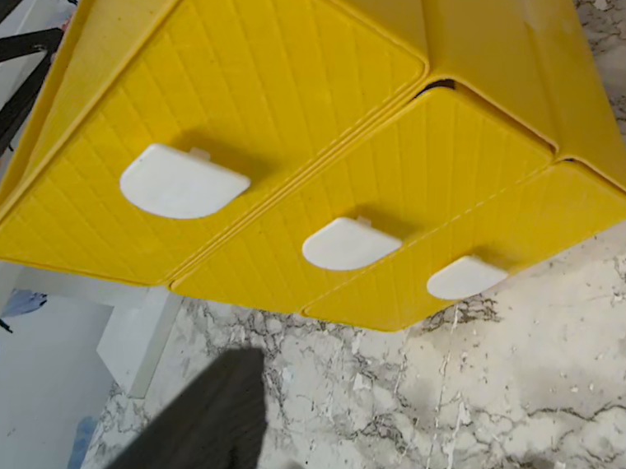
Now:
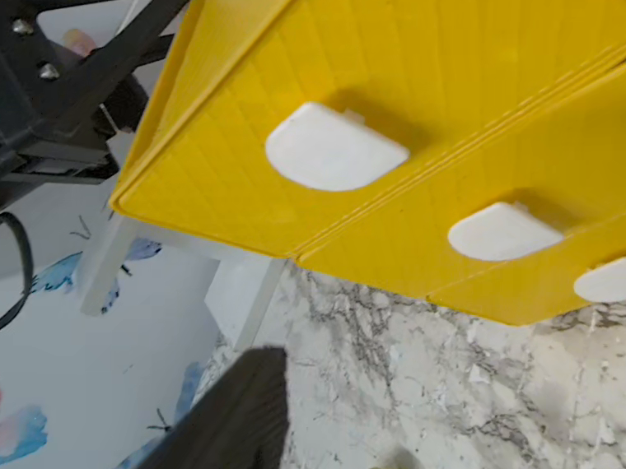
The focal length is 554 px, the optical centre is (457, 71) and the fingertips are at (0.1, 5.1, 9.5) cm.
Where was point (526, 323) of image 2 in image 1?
[401, 328]
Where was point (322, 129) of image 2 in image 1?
[169, 166]
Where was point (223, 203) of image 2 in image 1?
[89, 239]
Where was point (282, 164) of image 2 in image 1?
[137, 199]
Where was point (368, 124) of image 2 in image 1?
[212, 159]
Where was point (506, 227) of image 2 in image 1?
[352, 239]
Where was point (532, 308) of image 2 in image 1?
[403, 313]
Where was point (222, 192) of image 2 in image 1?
[86, 228]
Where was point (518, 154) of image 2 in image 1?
[351, 175]
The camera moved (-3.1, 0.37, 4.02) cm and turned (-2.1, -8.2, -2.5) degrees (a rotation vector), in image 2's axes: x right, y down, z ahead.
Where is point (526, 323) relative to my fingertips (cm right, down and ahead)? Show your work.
Same point in image 1: (401, 328)
Lens distortion: small
With the camera's turn undone = (401, 328) rotated by (2.1, 8.2, 2.5) degrees = (470, 301)
Disparity in x = 470 - 526 = -56 px
Pixels from centre = 470 - 457 = 13 px
Depth = (focal length * move right - pixels from centre * move ahead) / disparity = (554 * (-3.1) - 13 * 4.02) / (-56) = (-1717.4 - 52.26) / (-56) = -1769.66 / (-56) = 31.6 cm
Right of the camera: about 4.0 cm
Down from the camera: about 13.4 cm
Offset = (right, down, depth) - fingertips = (4.0, 13.4, 31.6) - (0.1, 5.1, 9.5) = (3.9, 8.3, 22.1) cm
Between the fingers? no
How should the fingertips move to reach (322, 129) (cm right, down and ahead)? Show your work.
Same point in image 1: (169, 166)
Lens distortion: small
With the camera's turn undone = (169, 166) rotated by (2.1, 8.2, 2.5) degrees = (261, 130)
Disparity in x = 261 - 322 = -61 px
Pixels from centre = 261 - 457 = -196 px
Depth = (focal length * move right - pixels from centre * move ahead) / disparity = (554 * (-3.1) - (-196) * 4.02) / (-61) = (-1717.4 - (-787.92)) / (-61) = -929.48 / (-61) = 15.2 cm
Right of the camera = (x - centre x) * depth / focal length = (322 - 457) * 15.2 / 554 = -3.7 cm
Down from the camera = (y - centre y) * depth / focal length = (129 - 71) * 15.2 / 554 = 1.6 cm
Offset = (right, down, depth) - fingertips = (-3.7, 1.6, 15.2) - (0.1, 5.1, 9.5) = (-3.8, -3.5, 5.7) cm
Between the fingers? no
